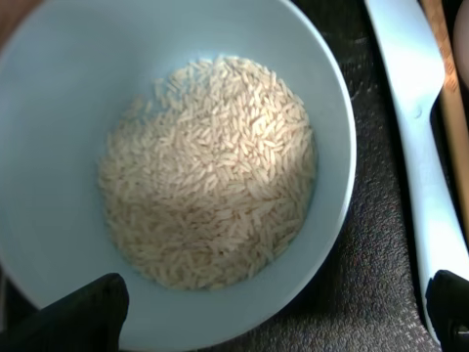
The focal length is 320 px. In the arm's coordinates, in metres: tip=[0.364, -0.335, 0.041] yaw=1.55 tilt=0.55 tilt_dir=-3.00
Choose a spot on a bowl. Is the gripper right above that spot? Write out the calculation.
Bowl: pixel (87, 52)
Where the gripper would land: (277, 282)
Error right in the picture ≈ -0.072 m
Error up in the picture ≈ 0.082 m
Picture right, in the arm's axes = (cos(yaw), sin(yaw)) = (cos(1.55), sin(1.55)) = (0.021, 1.000)
Picture up, in the arm's axes = (-sin(yaw), cos(yaw)) = (-1.000, 0.021)
Move = error right × picture right + error up × picture up = -0.072 × (0.021, 1.000) + 0.082 × (-1.000, 0.021) = (-0.084, -0.070) m
Goal = tip + move = (0.364, -0.335) + (-0.084, -0.070) = (0.280, -0.405) m
Length of the move = √((-0.084)² + (-0.070)²) = 0.109 m
Lined up (within 0.02 m)? 0.109 ≥ 0.02, so no
